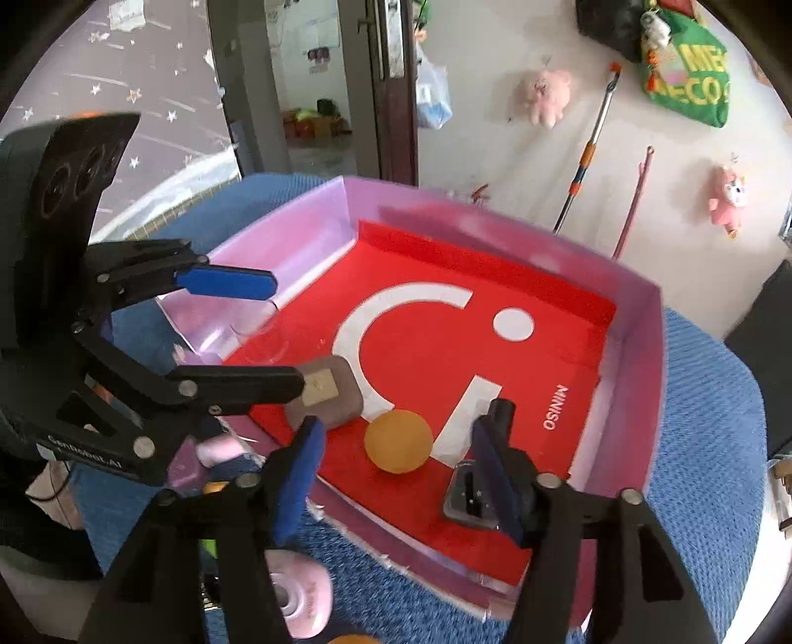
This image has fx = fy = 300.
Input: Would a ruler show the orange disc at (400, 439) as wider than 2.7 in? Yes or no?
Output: No.
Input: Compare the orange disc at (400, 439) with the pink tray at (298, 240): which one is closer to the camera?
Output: The orange disc.
